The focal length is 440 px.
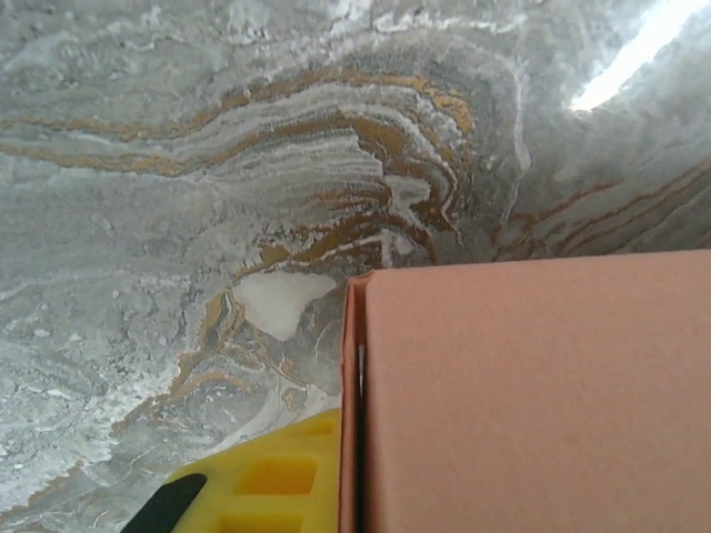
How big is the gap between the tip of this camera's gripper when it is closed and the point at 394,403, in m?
0.048

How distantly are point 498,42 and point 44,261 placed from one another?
9.3cm

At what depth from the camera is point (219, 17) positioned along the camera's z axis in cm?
6.3

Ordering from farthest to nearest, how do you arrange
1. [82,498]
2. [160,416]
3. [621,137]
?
[82,498] → [160,416] → [621,137]

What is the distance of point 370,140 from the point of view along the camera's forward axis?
76 mm

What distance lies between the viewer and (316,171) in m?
0.078

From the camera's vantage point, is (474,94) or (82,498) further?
(82,498)

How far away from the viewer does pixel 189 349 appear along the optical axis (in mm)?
102

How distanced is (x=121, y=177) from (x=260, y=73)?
0.031 meters

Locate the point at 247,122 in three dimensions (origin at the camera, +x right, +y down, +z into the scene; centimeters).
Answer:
(-1.9, -2.4, 7.2)

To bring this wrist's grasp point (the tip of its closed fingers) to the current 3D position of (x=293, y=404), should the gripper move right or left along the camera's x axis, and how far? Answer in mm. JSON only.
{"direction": "left", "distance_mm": 19}

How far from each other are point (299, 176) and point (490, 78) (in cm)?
3.6

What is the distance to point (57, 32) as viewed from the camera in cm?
6.3

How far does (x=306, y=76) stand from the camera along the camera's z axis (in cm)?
6.9

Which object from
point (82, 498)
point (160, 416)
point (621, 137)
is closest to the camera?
point (621, 137)

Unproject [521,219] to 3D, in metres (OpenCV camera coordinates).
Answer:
(0.032, -0.010, 0.087)

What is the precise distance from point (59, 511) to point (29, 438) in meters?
0.042

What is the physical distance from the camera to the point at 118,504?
0.465ft

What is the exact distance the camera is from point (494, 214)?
86 mm

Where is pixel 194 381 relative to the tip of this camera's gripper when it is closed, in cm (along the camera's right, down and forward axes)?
(-4.3, -0.6, 1.6)

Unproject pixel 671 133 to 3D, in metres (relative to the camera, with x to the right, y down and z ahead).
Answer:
(0.056, -0.024, 0.078)

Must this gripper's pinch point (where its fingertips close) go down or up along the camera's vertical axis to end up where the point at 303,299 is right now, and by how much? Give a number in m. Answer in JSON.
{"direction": "up", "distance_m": 0.028}

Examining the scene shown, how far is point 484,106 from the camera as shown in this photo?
7.3 cm

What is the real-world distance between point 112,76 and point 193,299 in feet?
0.149

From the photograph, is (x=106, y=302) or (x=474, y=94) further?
(x=106, y=302)

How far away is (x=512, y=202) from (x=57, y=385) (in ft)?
0.378

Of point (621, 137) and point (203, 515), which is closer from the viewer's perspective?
point (203, 515)
